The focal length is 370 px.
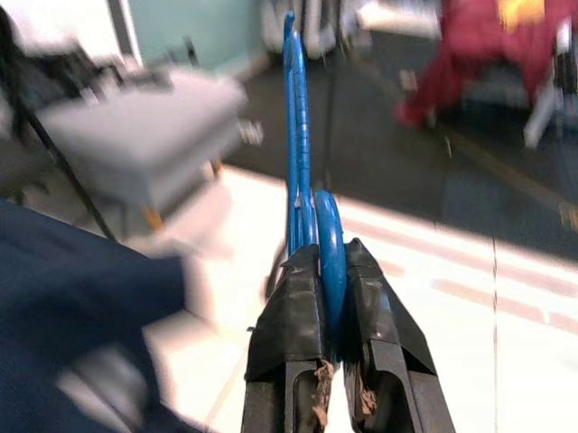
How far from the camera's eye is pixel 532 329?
0.941 m

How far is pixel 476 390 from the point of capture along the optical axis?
830 mm

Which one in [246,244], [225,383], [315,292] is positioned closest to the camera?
[315,292]

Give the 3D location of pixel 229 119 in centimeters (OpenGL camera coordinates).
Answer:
(-18.9, 29.7, -117.0)

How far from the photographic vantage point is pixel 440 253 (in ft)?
3.574

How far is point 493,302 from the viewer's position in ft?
3.230

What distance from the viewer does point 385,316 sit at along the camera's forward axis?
0.225ft

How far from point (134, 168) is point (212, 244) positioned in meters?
0.329

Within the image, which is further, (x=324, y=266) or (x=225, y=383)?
(x=225, y=383)

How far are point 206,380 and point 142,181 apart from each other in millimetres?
504

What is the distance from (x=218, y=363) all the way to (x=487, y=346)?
0.656 meters

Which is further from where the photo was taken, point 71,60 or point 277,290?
point 71,60

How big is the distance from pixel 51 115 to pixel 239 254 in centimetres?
62.6

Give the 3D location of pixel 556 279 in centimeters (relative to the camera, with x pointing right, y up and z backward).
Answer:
(76.6, -19.1, -104.6)

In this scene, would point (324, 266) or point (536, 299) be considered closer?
point (324, 266)

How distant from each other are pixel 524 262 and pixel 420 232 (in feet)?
1.001

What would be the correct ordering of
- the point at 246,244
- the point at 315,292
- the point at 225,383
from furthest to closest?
the point at 246,244
the point at 225,383
the point at 315,292

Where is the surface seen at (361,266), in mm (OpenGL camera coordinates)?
(16, -12, -79)

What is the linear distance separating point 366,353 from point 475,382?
955 millimetres

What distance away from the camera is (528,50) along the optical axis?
1339 mm

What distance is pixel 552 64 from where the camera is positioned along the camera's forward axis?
1.306m

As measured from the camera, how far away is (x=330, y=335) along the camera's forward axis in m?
0.075

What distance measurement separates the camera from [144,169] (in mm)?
899
